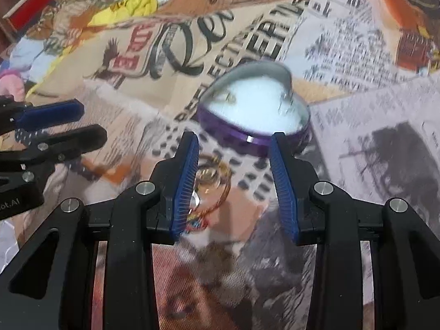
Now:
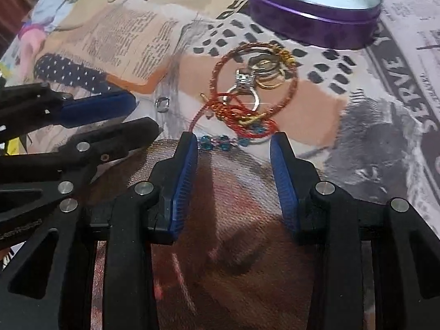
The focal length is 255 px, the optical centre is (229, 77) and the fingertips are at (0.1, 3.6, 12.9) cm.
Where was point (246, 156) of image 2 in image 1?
[186, 241]
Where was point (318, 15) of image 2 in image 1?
[252, 135]
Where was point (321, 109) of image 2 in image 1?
[244, 212]
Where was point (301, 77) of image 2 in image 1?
[233, 184]
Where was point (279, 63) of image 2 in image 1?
[217, 172]
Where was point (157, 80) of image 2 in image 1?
[123, 174]
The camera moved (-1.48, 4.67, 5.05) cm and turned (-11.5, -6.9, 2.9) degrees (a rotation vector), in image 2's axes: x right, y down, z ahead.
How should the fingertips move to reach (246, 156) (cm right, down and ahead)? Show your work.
In image 1: (186, 241)
Lens distortion: too large to triangulate
Estimated depth ≈ 12.7 cm
Right of the camera = (x - centre x) * depth / focal length = (246 - 229) * 12.7 / 255 = 0.8 cm
Down from the camera = (y - centre y) * depth / focal length = (156 - 77) * 12.7 / 255 = 3.9 cm
From the fingertips = (right, down, depth) - fingertips = (0.8, 3.9, 12.7) - (0.1, 3.6, 12.9) = (0.7, 0.3, -0.2) cm
Between the fingers? yes
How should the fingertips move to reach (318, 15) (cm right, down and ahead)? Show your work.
In image 1: (252, 135)
Lens distortion: too large to triangulate
Estimated depth ≈ 15.7 cm
Right of the camera ≈ 5.8 cm
Down from the camera ≈ -4.1 cm
From the fingertips = (right, down, depth) - fingertips = (5.8, -4.1, 15.7) - (0.1, 3.6, 12.9) = (5.7, -7.7, 2.8) cm
Between the fingers? no
